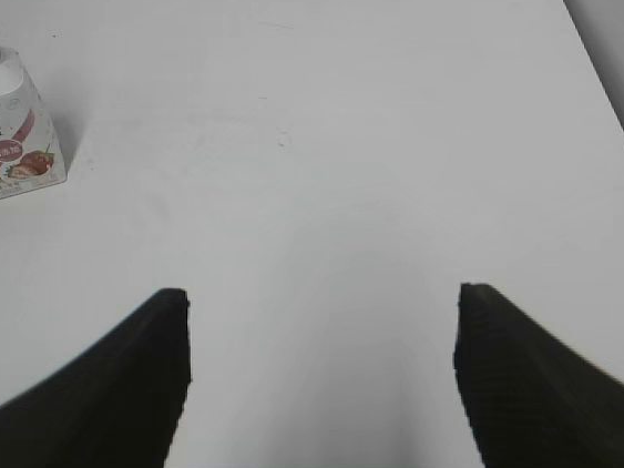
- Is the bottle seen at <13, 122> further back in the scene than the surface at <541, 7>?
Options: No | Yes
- No
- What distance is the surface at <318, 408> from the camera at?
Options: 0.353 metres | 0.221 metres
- 0.353 metres
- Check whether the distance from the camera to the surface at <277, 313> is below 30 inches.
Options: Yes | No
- Yes
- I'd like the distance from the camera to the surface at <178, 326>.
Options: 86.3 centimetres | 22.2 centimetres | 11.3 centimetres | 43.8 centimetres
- 11.3 centimetres
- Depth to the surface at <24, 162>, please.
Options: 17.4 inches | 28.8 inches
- 17.4 inches
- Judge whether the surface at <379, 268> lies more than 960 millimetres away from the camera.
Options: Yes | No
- No
